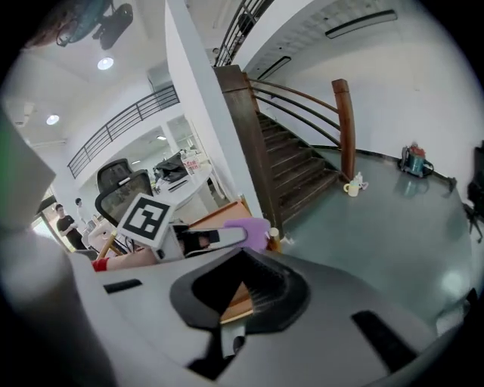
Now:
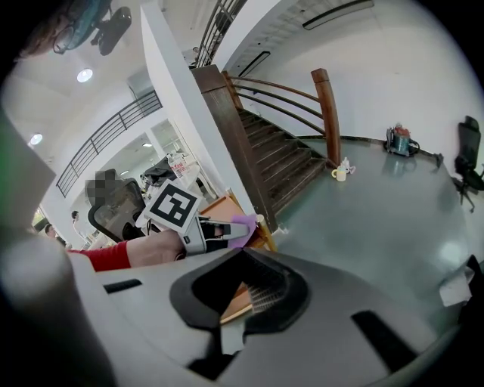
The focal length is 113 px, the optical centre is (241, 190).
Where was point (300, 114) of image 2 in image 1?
[317, 123]
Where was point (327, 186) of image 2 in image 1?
[337, 199]
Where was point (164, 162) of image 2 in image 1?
[177, 157]
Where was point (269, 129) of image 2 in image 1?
[284, 135]
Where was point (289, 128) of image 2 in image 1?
[304, 136]
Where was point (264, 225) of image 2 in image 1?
[276, 238]
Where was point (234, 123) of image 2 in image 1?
[252, 126]
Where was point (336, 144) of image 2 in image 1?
[350, 158]
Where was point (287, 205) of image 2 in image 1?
[295, 215]
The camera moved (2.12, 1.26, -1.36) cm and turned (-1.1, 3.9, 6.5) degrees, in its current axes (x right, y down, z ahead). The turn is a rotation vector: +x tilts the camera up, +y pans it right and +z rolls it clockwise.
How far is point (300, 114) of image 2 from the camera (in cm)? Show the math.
In image 1: (317, 123)
Lens distortion: too large to triangulate
Estimated depth ≈ 229.9 cm
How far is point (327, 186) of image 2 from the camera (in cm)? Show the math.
In image 1: (337, 199)
Lens distortion: too large to triangulate
Estimated depth ≈ 116.3 cm
